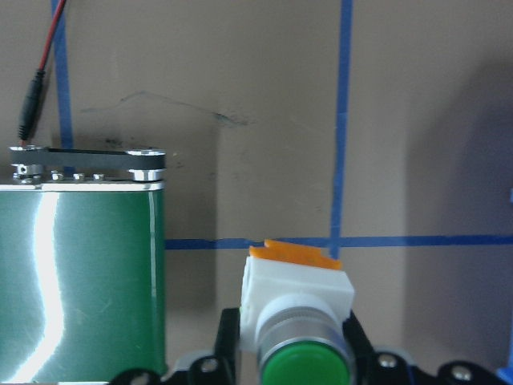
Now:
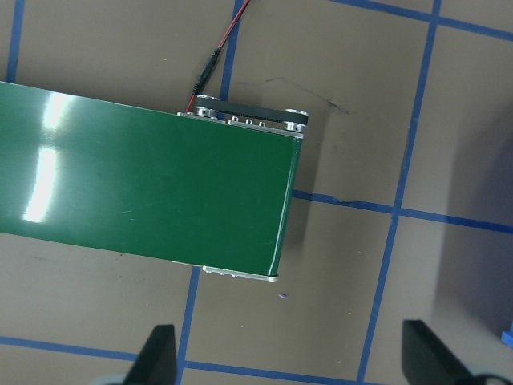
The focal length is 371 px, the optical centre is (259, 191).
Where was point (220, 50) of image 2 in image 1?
[43, 72]
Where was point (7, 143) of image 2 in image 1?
out of view
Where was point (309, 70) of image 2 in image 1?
[177, 74]
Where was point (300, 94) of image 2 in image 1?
[172, 110]
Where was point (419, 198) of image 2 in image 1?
[364, 221]
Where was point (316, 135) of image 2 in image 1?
[207, 163]
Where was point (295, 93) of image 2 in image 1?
[165, 110]
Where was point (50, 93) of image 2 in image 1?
out of view
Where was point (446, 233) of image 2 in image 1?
[407, 260]
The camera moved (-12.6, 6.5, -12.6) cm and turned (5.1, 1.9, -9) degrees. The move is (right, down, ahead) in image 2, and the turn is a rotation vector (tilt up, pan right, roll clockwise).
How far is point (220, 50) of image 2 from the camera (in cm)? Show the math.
Match in image 1: (43, 72)
Lens distortion: small
Corrected for the turn = (43, 72) rotated by (-5.1, -1.9, 9) degrees = (51, 73)
Shift in x = 51 - 220 = -169 px
Pixels from centre = 51 - 259 = -208 px
Depth = (focal length × move right - pixels from centre × move ahead) / shift = (371 × (-12.6) - (-208) × (-12.6)) / (-169) = (-4674.6 - 2620.8) / (-169) = -7295.4 / (-169) = 43.2 cm
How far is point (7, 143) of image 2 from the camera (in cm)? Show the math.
Match in image 1: out of view, so can't triangulate
Depth ≈ 37.0 cm
